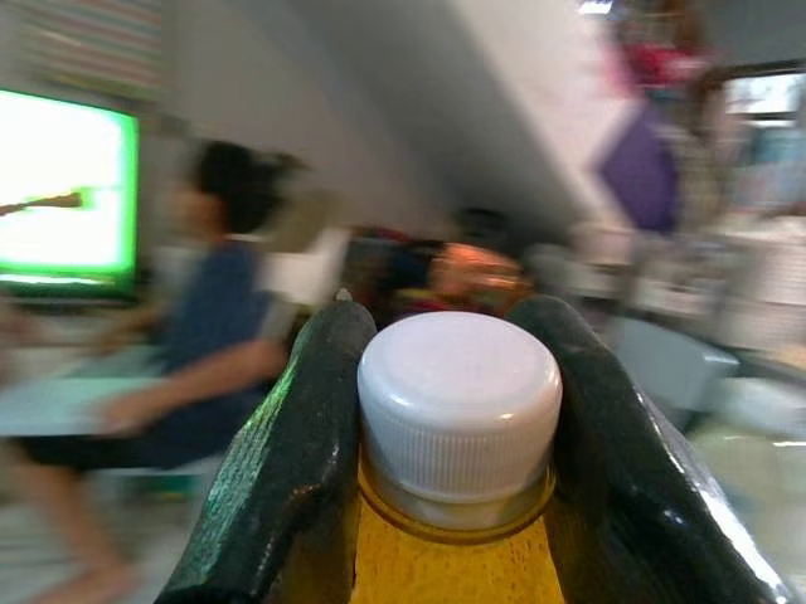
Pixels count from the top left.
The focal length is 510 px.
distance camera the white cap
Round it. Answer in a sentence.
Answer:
It's about 0.06 m away.
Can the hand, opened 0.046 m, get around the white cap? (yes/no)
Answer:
yes
